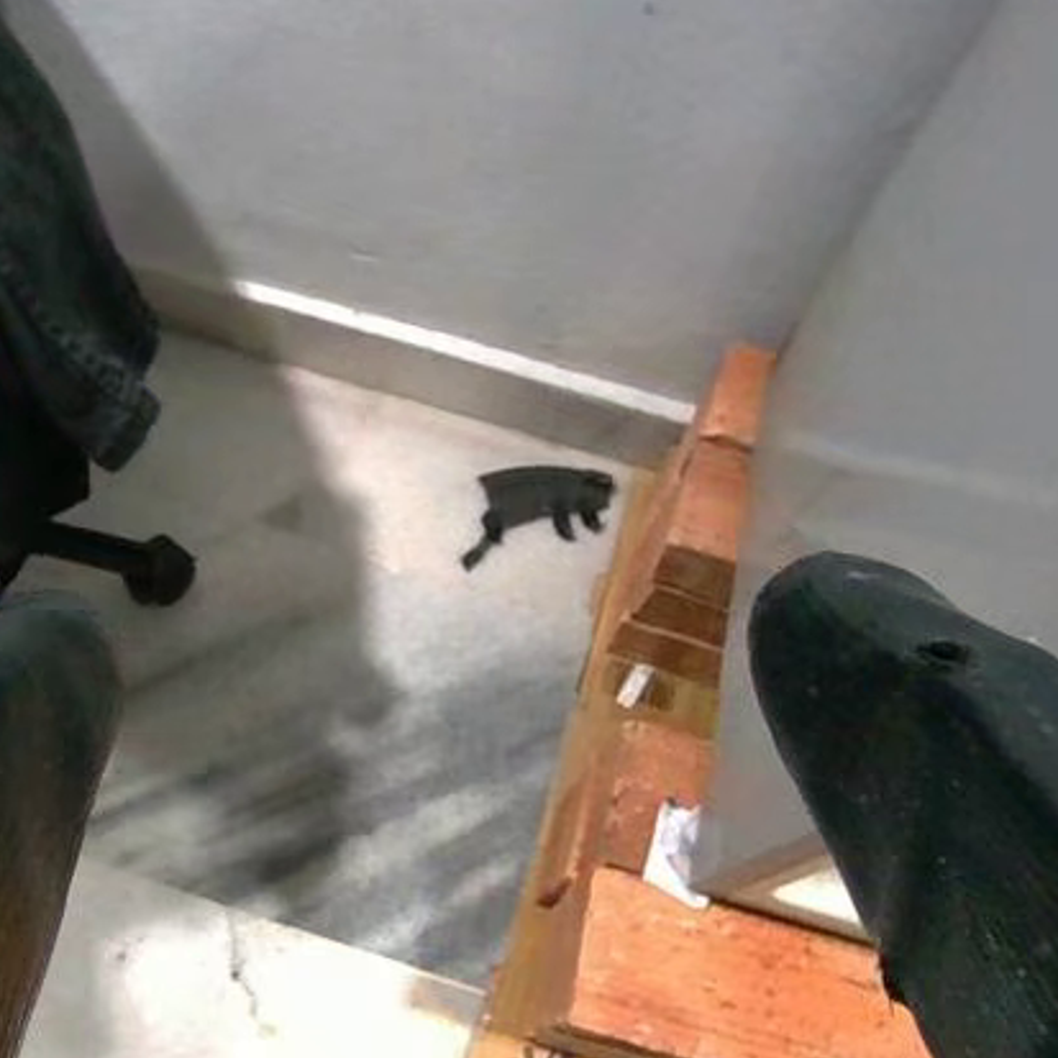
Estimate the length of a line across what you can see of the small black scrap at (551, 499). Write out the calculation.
Real size ≈ 12.1 cm
Opposite edges: (483, 521), (613, 481)
Size in the image = √((613 − 483)² + (521 − 481)²) = 136 px
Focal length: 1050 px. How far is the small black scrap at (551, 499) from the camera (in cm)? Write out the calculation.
Depth = focal length × real size ÷ size in the image = 1050 × 12.1 ÷ 136 = 93.4 cm
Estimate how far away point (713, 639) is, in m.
0.769
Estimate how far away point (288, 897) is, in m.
0.767
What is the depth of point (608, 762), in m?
0.655
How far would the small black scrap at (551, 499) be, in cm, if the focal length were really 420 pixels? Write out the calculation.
Depth = focal length × real size ÷ size in the image = 420 × 12.1 ÷ 136 = 37.4 cm
